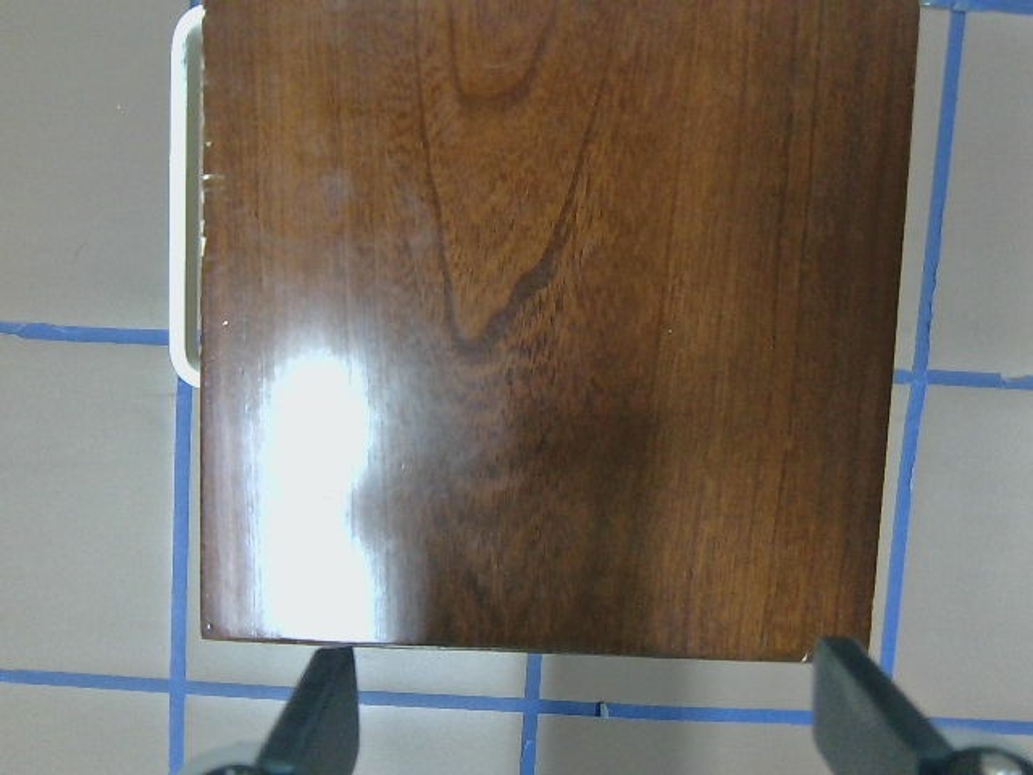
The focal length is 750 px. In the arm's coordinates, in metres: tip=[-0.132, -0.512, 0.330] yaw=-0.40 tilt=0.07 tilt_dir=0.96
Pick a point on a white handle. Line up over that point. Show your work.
White handle: at (184, 96)
Spot straight below the gripper: (551, 526)
Offset right in the image ≈ -0.152 m
Offset up in the image ≈ 0.179 m
Image right, in the arm's axes = (cos(yaw), sin(yaw)) = (cos(-0.40), sin(-0.40)) = (0.921, -0.389)
Image up, in the arm's axes = (-sin(yaw), cos(yaw)) = (0.389, 0.921)
Move = offset right * image right + offset up * image up = -0.152 * (0.921, -0.389) + 0.179 * (0.389, 0.921) = (-0.070, 0.224) m
Goal = tip + move = (-0.132, -0.512) + (-0.070, 0.224) = (-0.202, -0.288) m
Distance to move = sqrt((-0.070)^2 + 0.224^2) = 0.235 m
Already lined up (within 0.02 m)? 0.235 >= 0.02, so no
